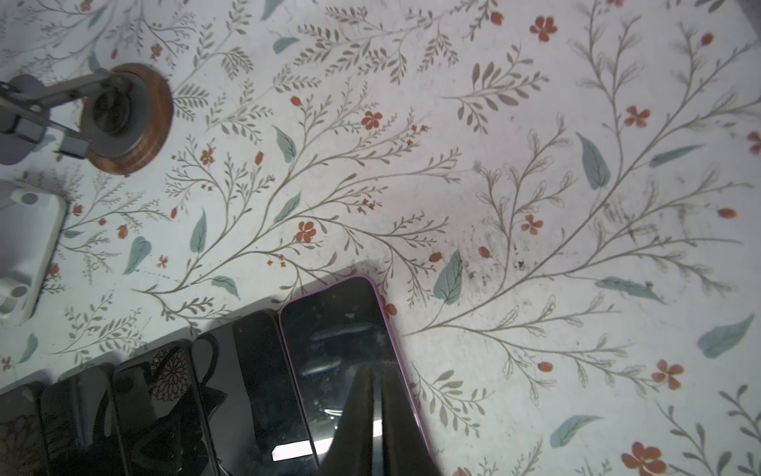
Operator: The pink-rimmed phone at (342, 350) sits on which side of the fingers, left or right? Answer in a sentence.
Robot: The pink-rimmed phone at (342, 350) lies to the gripper's left.
Operator: gripper pushed 2.9 centimetres where it points... still short of the pink-rimmed phone at (342, 350)? (Y/N)
Robot: Y
